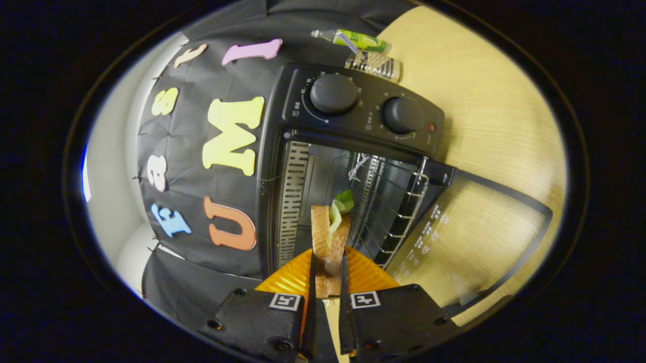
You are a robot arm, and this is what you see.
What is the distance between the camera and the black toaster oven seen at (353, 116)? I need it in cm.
Approximately 12cm.

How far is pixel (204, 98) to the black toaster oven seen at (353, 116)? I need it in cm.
Approximately 84cm.

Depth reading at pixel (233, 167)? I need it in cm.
Approximately 60cm.

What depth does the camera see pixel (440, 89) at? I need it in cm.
Approximately 15cm.

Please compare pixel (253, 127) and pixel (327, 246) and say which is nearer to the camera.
Pixel (327, 246).

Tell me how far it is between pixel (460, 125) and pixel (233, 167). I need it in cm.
Approximately 72cm.

